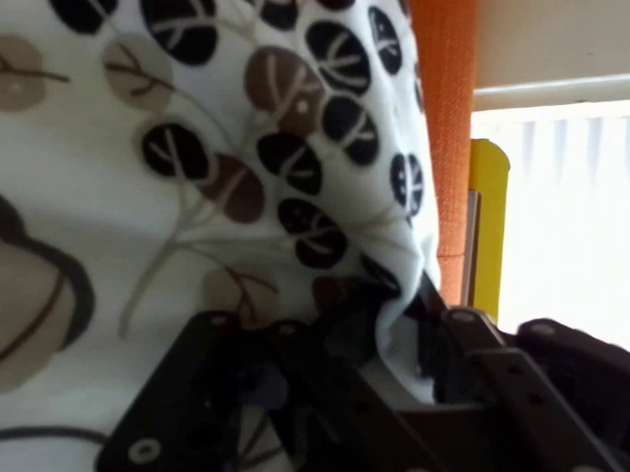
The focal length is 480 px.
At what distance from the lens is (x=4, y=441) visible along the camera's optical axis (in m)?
0.119

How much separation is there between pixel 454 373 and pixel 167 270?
8.1 centimetres

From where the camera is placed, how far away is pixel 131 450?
0.270ft

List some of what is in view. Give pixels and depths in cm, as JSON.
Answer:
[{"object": "pillow", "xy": [98, 210], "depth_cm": 12.3}]

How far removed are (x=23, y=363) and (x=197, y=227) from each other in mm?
56

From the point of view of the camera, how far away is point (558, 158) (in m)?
0.518

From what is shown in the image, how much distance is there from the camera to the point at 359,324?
0.423 ft

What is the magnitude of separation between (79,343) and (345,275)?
0.244 ft

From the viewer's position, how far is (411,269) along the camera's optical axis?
0.136 m

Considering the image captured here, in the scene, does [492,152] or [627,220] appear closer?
[492,152]

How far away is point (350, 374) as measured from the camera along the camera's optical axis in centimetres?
9.9

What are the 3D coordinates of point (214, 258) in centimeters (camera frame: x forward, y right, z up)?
(13.5, -2.8, -0.6)

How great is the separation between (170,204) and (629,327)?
1.850ft

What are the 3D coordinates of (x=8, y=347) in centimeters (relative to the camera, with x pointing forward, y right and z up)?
(12.0, -7.8, -2.8)

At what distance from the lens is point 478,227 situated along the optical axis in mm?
353

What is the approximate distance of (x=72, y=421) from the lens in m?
0.123

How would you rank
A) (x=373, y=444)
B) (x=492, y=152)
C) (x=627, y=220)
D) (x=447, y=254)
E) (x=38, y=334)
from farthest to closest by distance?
(x=627, y=220), (x=492, y=152), (x=447, y=254), (x=38, y=334), (x=373, y=444)

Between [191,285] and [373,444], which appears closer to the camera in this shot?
[373,444]
